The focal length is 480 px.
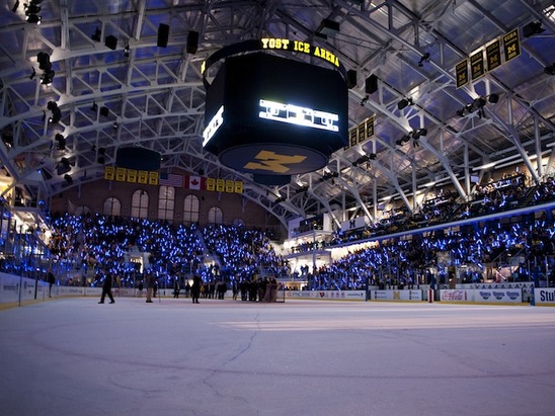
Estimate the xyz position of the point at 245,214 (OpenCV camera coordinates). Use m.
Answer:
(-4.08, 0.78, 61.55)

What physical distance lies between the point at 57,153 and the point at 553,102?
1479 inches

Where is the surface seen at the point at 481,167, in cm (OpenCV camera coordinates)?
(1590, -316, 3654)

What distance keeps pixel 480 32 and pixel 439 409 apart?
28.1 m

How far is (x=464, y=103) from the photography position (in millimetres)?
31754

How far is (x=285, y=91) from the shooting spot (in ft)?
59.6

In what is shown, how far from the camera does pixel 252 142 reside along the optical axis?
1891 cm

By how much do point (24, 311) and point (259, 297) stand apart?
1682 cm

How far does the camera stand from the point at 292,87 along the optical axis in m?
18.3

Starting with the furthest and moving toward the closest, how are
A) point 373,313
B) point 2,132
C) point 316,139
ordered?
1. point 2,132
2. point 316,139
3. point 373,313

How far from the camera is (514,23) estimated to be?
24.7m

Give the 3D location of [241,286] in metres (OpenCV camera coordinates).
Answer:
(-2.13, 4.70, 28.46)

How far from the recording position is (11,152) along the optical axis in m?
31.7

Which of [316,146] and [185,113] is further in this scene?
[185,113]

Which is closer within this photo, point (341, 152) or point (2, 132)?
point (2, 132)

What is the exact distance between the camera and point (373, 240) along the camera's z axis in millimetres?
44312

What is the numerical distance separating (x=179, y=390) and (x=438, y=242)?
3581 centimetres

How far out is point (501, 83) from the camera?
1170 inches

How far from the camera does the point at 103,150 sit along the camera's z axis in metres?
41.4

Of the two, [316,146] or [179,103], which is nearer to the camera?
[316,146]

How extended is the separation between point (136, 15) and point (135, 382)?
24780 millimetres

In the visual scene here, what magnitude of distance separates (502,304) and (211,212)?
42.3 m

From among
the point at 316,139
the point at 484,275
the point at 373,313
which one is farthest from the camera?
the point at 484,275
